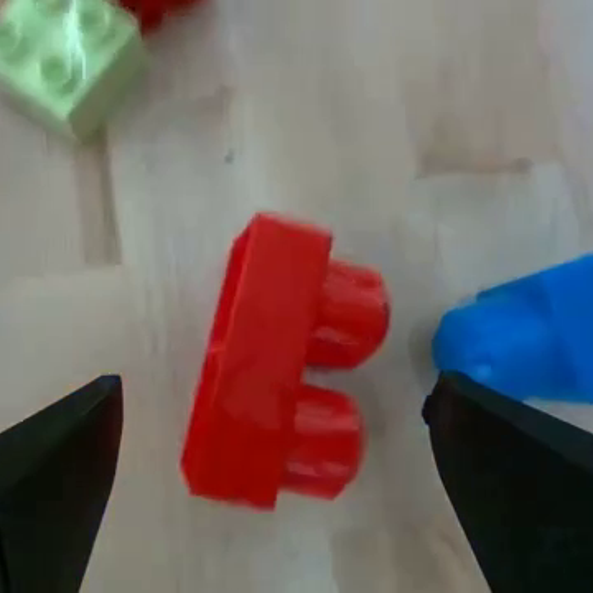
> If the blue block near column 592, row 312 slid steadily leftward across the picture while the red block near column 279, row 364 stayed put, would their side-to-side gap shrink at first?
yes
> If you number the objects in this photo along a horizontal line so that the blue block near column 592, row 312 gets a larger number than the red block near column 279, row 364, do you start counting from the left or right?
left
